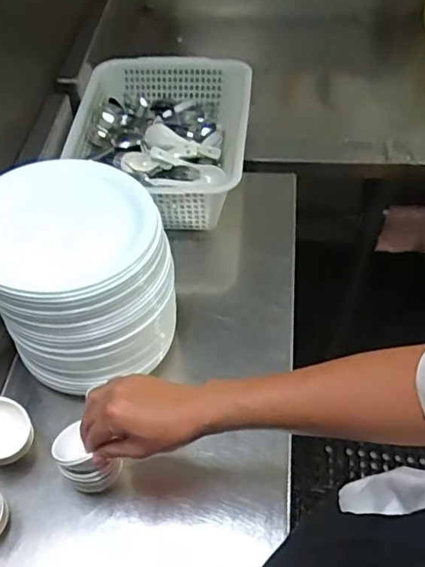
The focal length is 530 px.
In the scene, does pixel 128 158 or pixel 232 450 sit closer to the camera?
pixel 232 450

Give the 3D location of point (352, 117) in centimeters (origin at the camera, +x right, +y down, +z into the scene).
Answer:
(32.7, -38.8, 143.9)

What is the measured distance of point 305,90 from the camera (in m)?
1.427

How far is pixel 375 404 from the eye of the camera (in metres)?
0.477

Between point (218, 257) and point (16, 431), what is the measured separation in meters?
0.477

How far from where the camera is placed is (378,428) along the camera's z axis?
0.478m

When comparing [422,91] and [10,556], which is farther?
[422,91]

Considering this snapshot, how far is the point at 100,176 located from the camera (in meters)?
0.676

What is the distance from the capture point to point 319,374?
49.9 centimetres

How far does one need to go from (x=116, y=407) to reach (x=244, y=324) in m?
0.337

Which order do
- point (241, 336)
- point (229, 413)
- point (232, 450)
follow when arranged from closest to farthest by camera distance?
point (229, 413)
point (232, 450)
point (241, 336)

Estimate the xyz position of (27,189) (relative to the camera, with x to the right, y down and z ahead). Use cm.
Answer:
(-23.6, -11.4, 66.5)

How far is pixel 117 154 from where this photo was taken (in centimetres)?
99.5

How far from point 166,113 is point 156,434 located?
748mm

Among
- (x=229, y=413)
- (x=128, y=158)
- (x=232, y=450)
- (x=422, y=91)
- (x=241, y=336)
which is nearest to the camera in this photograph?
(x=229, y=413)

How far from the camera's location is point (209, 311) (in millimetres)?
813

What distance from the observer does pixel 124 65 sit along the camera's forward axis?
108.0 centimetres

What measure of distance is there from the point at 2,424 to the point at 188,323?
312mm

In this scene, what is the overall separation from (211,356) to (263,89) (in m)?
0.850

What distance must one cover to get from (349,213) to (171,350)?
0.608 meters

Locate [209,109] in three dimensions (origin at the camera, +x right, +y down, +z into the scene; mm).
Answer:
(-16, -327, 1113)

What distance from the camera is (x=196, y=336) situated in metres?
0.785
